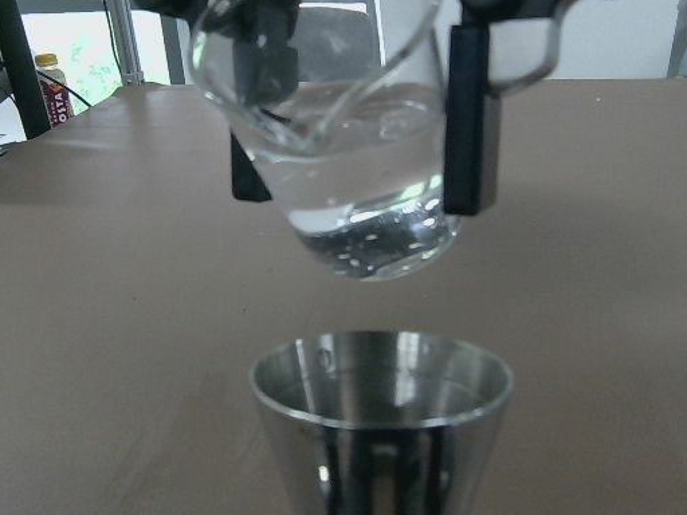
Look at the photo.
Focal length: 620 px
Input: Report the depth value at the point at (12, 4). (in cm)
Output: Close to 88.2 cm.
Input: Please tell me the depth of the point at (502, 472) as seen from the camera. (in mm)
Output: That's 334 mm.
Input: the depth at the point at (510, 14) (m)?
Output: It's about 0.113 m away.
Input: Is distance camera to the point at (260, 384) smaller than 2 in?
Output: No.
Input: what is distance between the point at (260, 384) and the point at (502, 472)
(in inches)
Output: Looks like 10.1 in.
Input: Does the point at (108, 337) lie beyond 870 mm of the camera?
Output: No.
